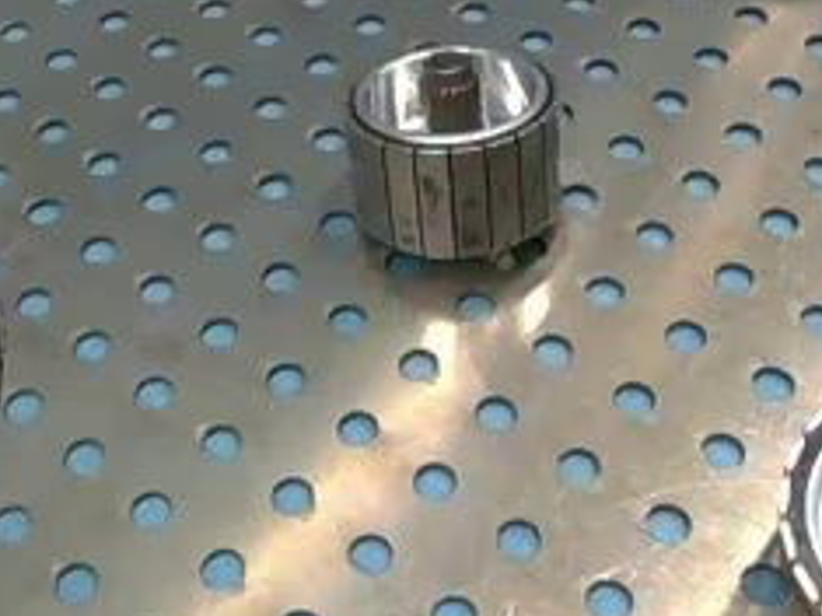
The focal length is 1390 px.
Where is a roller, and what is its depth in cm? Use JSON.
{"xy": [449, 148], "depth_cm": 22.5}
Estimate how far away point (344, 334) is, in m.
0.23
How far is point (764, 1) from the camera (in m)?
0.29
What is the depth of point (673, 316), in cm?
23.0
